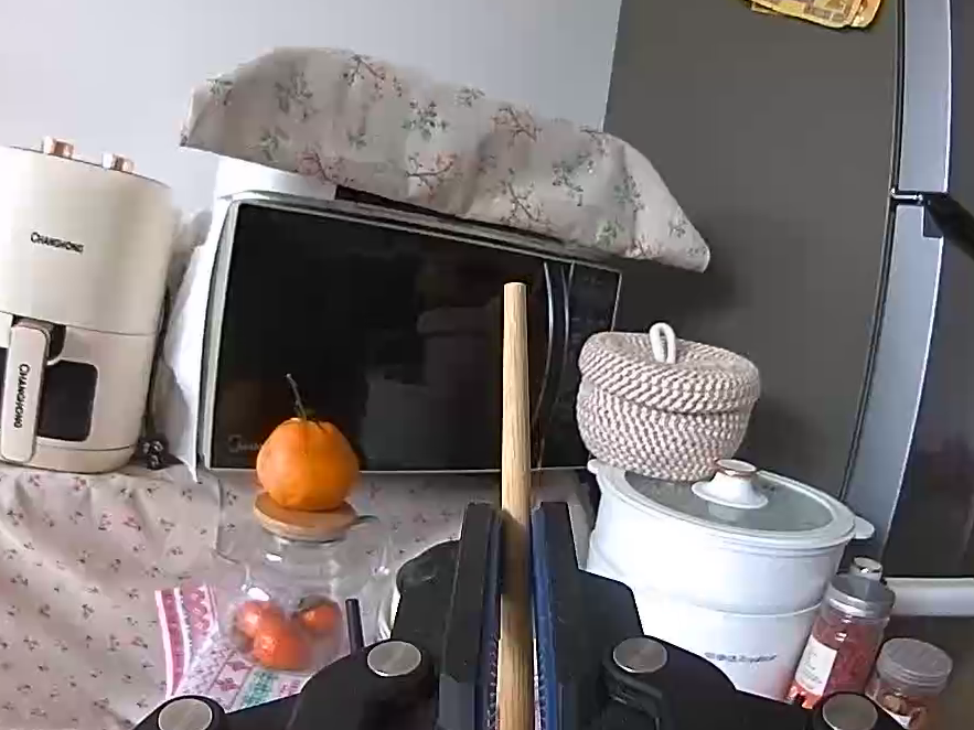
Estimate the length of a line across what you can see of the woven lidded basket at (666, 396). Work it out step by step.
True size ≈ 16.2 cm
Opposite edges: (580, 372), (742, 437)
Size in the image = √((742 - 580)² + (437 - 372)²) = 175 px
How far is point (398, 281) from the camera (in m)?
0.66
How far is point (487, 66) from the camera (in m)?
1.06
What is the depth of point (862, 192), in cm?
75.7
